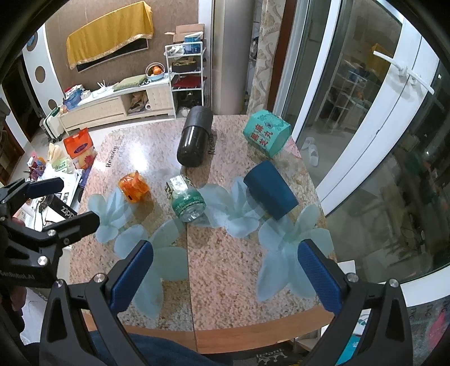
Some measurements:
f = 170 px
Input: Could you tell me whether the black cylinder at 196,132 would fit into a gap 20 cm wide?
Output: Yes
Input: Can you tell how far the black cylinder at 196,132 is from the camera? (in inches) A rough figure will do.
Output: Roughly 16 in
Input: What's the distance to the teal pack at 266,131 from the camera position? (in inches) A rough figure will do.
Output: Roughly 16 in
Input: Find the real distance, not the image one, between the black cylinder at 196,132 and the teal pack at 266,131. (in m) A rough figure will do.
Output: Roughly 0.17 m
